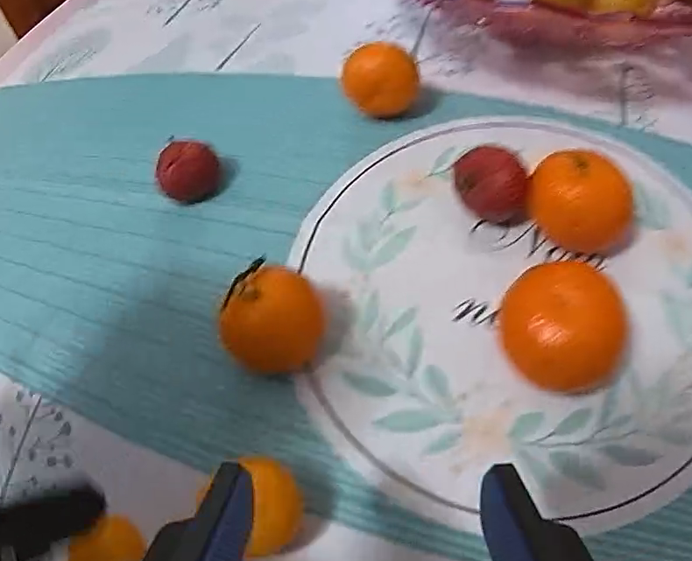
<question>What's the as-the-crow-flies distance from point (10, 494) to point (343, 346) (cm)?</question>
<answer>I'd say 16.4cm.</answer>
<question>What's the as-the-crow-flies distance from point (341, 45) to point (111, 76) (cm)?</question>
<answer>I'd say 18.3cm.</answer>
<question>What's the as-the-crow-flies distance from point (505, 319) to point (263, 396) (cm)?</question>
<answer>I'd say 9.4cm.</answer>
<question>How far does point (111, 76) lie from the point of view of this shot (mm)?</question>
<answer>Its depth is about 370mm.</answer>
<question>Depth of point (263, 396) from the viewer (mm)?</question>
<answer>Estimated at 199mm.</answer>
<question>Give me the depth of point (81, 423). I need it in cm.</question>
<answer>Maybe 20.5cm.</answer>
